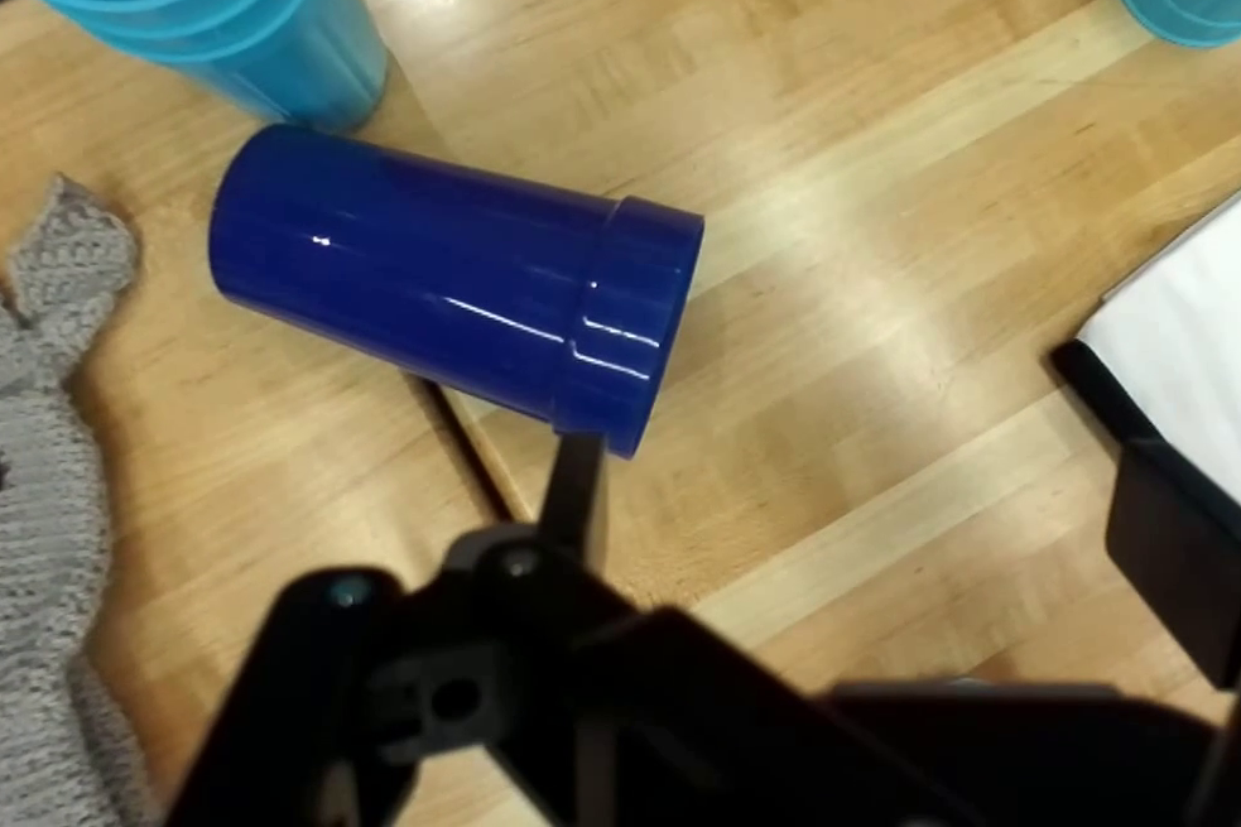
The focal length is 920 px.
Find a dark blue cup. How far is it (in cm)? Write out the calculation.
Position in the image: (495, 279)
Edges: (217, 195), (672, 339)
Size in pixels = √((672 − 217)² + (339 − 195)²) = 477 px
Actual size ≈ 15.1 cm
Distance = focal length × actual size / size in pixels = 920 × 15.1 / 477 = 29.1 cm
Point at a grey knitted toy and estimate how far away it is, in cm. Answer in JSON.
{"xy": [13, 753], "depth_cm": 30.8}
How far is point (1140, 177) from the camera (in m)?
0.386
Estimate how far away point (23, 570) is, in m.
0.328
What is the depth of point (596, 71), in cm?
37.2
